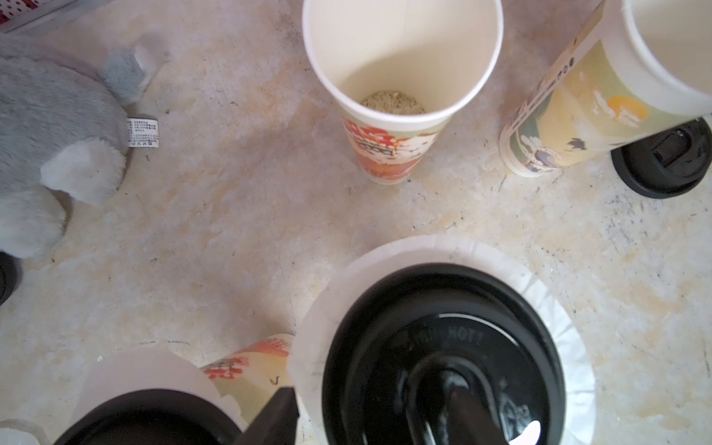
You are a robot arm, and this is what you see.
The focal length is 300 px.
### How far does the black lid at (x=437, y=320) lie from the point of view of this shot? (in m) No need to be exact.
It's roughly 0.10 m from the lens.

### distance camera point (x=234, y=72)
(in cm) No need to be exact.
Maybe 32 cm.

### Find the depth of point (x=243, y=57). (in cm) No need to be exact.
Roughly 32 cm from the viewpoint.

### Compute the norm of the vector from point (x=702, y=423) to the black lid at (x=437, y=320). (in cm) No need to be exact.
36 cm or so.

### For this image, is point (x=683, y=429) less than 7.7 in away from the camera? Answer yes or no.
No

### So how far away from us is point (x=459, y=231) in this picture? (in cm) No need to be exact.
The camera is 29 cm from point (x=459, y=231).

